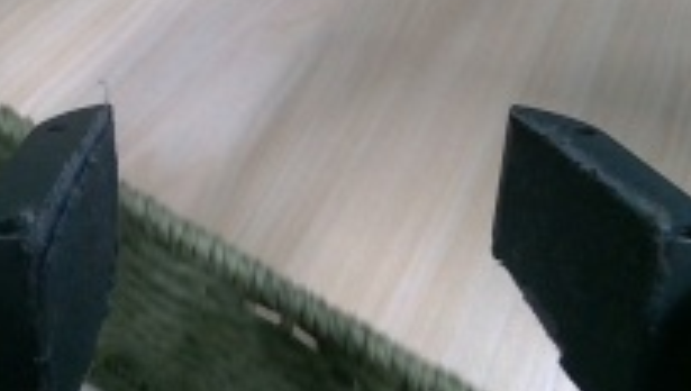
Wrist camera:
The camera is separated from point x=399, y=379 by 15 cm.
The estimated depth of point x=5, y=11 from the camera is 31 cm.
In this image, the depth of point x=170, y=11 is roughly 33 cm.
